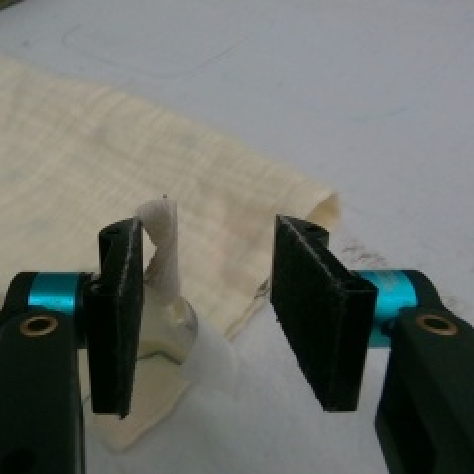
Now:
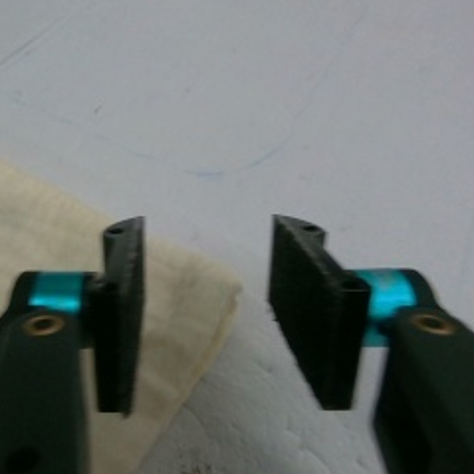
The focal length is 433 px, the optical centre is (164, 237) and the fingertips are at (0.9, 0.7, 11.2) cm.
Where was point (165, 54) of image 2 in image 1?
[325, 53]
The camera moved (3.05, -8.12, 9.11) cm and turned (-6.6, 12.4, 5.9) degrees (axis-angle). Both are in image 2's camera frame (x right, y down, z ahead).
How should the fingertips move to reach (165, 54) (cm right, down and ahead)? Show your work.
Match in image 1: (325, 53)
Lens distortion: small
With the camera's turn undone = (325, 53) rotated by (6.6, -12.4, -5.9) degrees = (209, -9)
Parallax in y = -9 - 54 = -63 px
Pixels from centre = -9 - 237 = -246 px
Depth = (focal length * move down - pixels from centre * move ahead) / parallax = (433 * (-8.12) - (-246) * 9.11) / (-63) = (-3515.96 - (-2241.06)) / (-63) = -1274.9 / (-63) = 20.2 cm
Right of the camera = (x - centre x) * depth / focal length = (165 - 164) * 20.2 / 433 = 0.0 cm
Down from the camera = (y - centre y) * depth / focal length = (54 - 237) * 20.2 / 433 = -8.5 cm
From the fingertips = (right, down, depth) - fingertips = (0.0, -8.5, 20.2) - (0.9, 0.7, 11.2) = (-0.9, -9.2, 9.0) cm
Between the fingers? no
